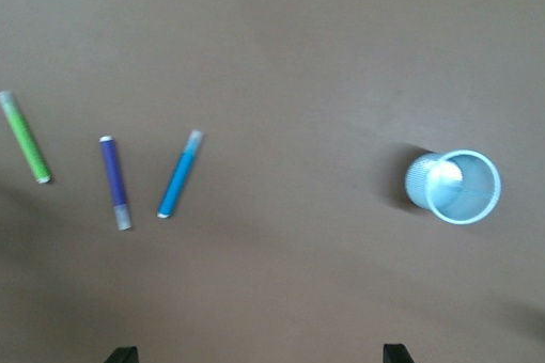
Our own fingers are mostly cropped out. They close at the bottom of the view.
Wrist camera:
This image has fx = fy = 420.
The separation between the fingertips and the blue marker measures 45 centimeters.
